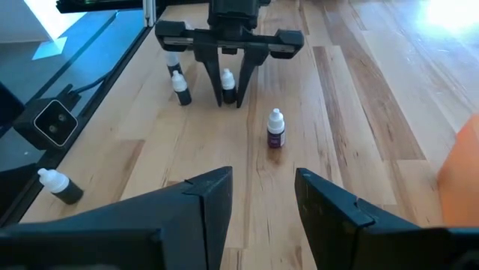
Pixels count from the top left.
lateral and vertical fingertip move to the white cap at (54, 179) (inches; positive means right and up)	-7.3, -2.3
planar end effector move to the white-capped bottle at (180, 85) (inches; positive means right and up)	-3.7, 0.3
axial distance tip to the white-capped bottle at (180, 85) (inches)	8.6
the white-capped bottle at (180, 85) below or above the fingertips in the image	above
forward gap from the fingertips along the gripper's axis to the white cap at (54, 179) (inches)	3.8
